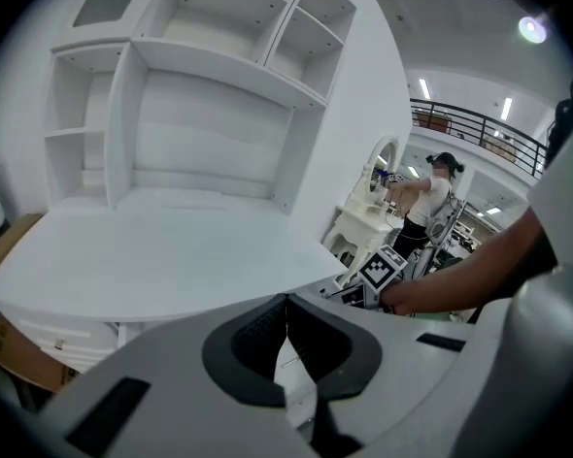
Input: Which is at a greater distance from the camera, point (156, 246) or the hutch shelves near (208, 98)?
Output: the hutch shelves near (208, 98)
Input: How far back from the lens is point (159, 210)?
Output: 0.395 metres
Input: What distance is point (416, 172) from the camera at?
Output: 3.685 metres
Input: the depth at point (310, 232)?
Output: 1.281 metres
